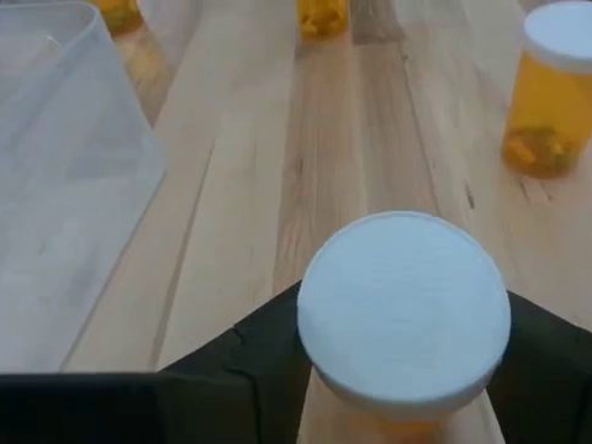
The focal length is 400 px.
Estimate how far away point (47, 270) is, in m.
0.148
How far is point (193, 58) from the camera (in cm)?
30.5
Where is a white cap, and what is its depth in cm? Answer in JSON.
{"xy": [406, 320], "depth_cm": 7.7}
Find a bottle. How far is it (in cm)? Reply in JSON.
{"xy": [316, 26], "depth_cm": 30.2}
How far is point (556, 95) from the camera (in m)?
0.164
